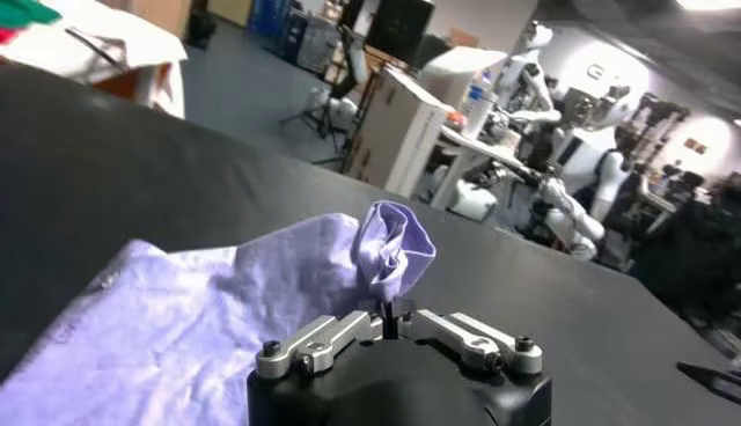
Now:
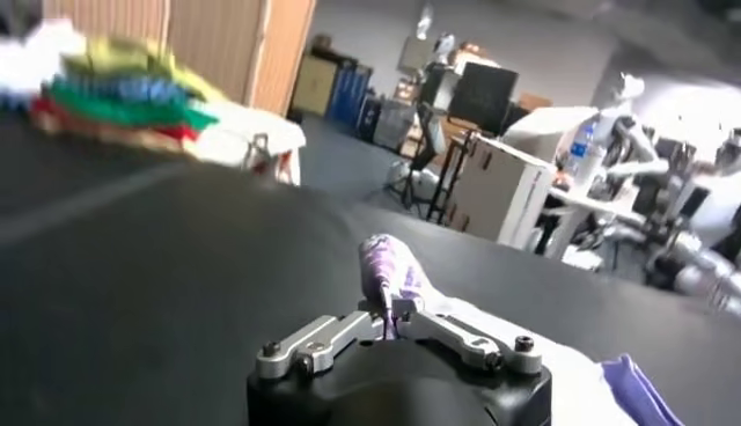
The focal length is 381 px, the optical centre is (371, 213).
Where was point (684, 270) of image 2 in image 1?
[552, 210]
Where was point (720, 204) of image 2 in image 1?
[588, 154]
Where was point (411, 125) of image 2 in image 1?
[336, 49]
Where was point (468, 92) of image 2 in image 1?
[386, 20]
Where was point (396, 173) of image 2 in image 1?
[315, 99]
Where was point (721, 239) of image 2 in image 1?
[584, 185]
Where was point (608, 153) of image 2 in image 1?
[511, 99]
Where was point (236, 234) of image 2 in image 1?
[28, 154]
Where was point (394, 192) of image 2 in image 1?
[311, 120]
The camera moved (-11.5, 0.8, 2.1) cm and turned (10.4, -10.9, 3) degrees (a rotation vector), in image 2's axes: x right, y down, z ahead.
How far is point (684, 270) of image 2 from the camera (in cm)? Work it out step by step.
Match in image 1: (552, 210)
Lens distortion: small
With the camera's turn undone = (552, 210) rotated by (-10.4, 10.9, -3) degrees = (656, 271)
Disparity in x = 656 - 684 = -28 px
Pixels from centre = 656 - 371 = 285 px
Depth = (focal length * move right - pixels from centre * move ahead) / disparity = (381 * (-11.5) - 285 * 2.1) / (-28) = (-4381.5 - 598.5) / (-28) = -4980 / (-28) = 177.9 cm
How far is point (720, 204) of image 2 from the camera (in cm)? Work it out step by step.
Match in image 1: (588, 154)
Lens distortion: small
With the camera's turn undone = (588, 154) rotated by (-10.4, 10.9, -3) degrees = (690, 206)
Disparity in x = 690 - 720 = -30 px
Pixels from centre = 690 - 371 = 319 px
Depth = (focal length * move right - pixels from centre * move ahead) / disparity = (381 * (-11.5) - 319 * 2.1) / (-30) = (-4381.5 - 669.9) / (-30) = -5051.4 / (-30) = 168.4 cm
